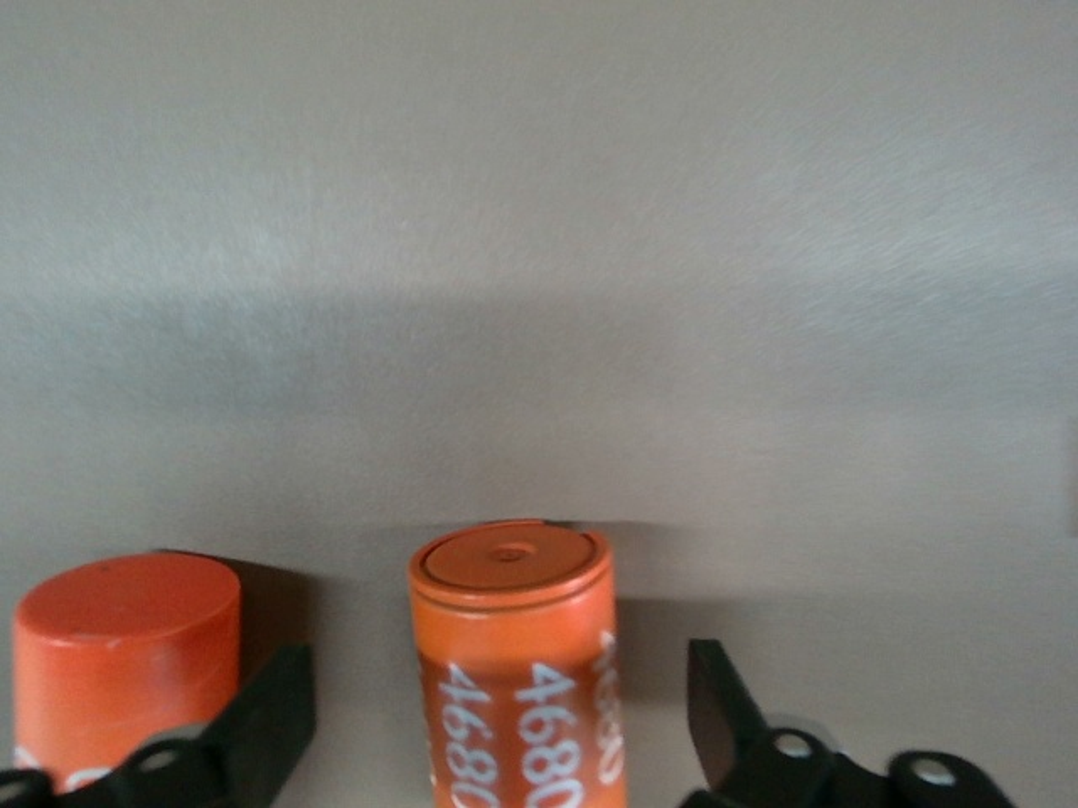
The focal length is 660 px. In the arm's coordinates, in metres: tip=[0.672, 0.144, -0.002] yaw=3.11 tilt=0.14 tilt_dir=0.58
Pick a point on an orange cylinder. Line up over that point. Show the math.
Orange cylinder: at (511, 596)
Where the gripper would land: (503, 658)
Gap right in the picture ≈ 0.008 m
Gap up in the picture ≈ 0.031 m
Picture right, in the arm's axes = (cos(yaw), sin(yaw)) = (cos(3.11), sin(3.11)) = (-1.000, 0.032)
Picture up, in the arm's axes = (-sin(yaw), cos(yaw)) = (-0.032, -1.000)
Move = gap right * picture right + gap up * picture up = 0.008 * (-1.000, 0.032) + 0.031 * (-0.032, -1.000) = (-0.009, -0.031) m
Goal = tip + move = (0.672, 0.144) + (-0.009, -0.031) = (0.663, 0.113) m
Distance to move = sqrt((-0.009)^2 + (-0.031)^2) = 0.032 m
Lined up to begin with (within 0.02 m)? 0.032 >= 0.02, so no
